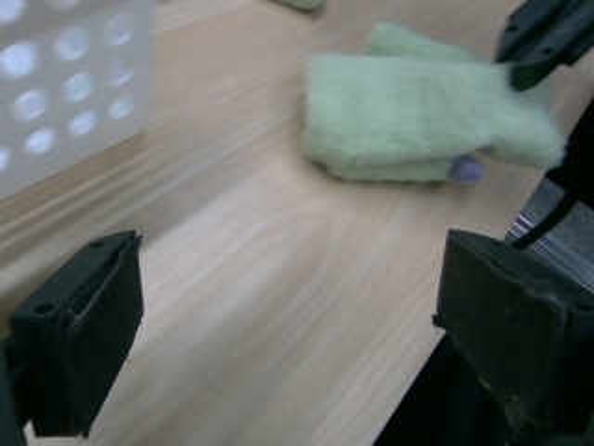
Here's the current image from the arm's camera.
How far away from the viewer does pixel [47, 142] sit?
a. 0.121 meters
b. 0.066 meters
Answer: a
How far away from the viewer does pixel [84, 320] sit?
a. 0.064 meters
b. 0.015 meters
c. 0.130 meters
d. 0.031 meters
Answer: a
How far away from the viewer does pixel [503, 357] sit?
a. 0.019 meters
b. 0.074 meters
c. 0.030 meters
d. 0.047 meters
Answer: b
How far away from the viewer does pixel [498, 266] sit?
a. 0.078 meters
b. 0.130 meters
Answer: a
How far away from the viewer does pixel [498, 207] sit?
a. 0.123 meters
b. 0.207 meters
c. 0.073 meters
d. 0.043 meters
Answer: b
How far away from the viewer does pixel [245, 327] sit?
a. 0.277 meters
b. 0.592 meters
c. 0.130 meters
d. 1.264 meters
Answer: c
